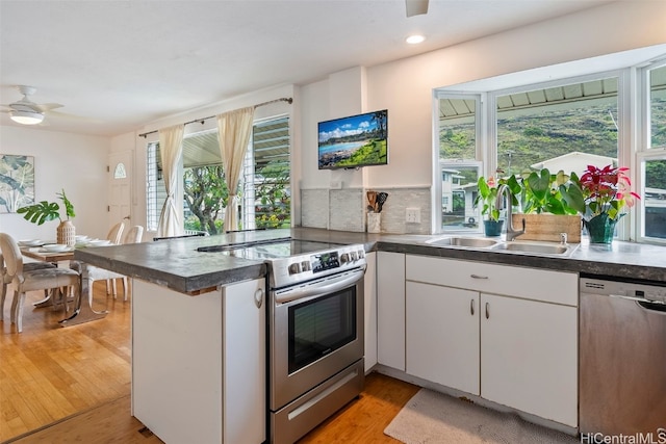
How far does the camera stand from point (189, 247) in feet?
6.62

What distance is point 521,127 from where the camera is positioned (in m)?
2.65

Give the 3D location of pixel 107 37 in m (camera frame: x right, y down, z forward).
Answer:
(-1.55, -1.27, 2.46)

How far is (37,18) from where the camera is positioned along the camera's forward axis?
7.22ft

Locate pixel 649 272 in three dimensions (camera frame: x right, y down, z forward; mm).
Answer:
(1312, 211, 1481)

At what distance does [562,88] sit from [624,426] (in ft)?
6.79

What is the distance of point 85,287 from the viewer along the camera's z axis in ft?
11.7

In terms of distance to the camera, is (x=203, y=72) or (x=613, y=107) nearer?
(x=613, y=107)

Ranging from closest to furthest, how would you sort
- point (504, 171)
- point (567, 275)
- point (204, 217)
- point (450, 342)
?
1. point (567, 275)
2. point (450, 342)
3. point (504, 171)
4. point (204, 217)

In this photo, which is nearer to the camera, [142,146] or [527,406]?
[527,406]

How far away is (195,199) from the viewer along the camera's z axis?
4730mm

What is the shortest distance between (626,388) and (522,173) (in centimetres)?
152

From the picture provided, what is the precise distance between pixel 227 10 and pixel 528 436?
283 cm

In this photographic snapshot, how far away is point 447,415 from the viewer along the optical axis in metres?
1.96

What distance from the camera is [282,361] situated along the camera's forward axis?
1.61 metres

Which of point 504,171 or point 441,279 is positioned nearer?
point 441,279

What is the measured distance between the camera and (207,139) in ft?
14.8

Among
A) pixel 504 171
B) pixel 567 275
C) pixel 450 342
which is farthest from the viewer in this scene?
pixel 504 171

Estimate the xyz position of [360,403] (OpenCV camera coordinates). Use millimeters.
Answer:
(161, 1061, 2084)

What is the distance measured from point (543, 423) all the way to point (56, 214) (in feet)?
14.5

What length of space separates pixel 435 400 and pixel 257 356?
3.88 feet

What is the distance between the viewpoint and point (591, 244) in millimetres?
2088

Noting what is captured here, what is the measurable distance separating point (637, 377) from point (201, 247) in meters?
2.18
